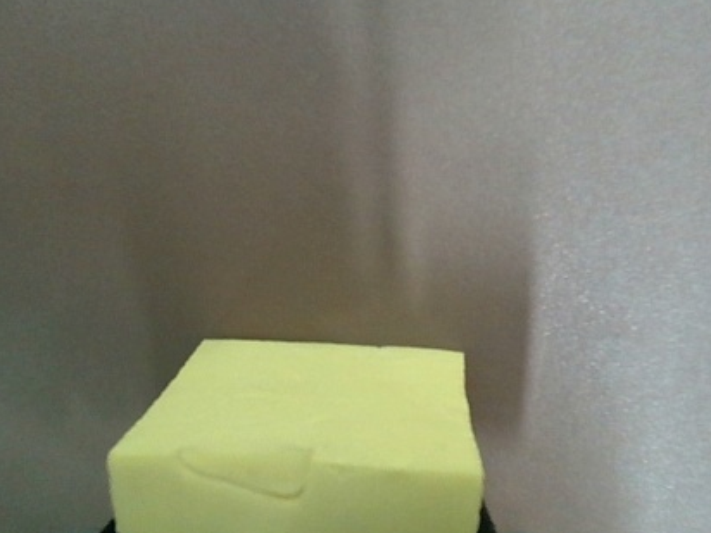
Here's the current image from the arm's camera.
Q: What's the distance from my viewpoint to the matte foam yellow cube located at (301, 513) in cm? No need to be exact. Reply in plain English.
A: By my estimate, the matte foam yellow cube located at (301, 513) is 11 cm from the camera.
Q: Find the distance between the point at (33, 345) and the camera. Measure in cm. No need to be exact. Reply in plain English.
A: The camera sees the point at (33, 345) at a depth of 17 cm.
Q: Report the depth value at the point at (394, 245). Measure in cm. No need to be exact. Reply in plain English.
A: The depth of the point at (394, 245) is 16 cm.
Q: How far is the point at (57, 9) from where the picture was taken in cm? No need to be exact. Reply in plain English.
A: The point at (57, 9) is at a depth of 15 cm.
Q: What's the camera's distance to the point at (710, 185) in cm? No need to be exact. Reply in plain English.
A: From where the picture was taken, the point at (710, 185) is about 14 cm away.
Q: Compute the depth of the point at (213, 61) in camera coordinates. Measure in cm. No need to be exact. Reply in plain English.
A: The point at (213, 61) lies at roughly 15 cm from the camera.
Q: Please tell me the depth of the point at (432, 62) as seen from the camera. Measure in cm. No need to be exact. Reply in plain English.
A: The point at (432, 62) lies at roughly 14 cm from the camera.
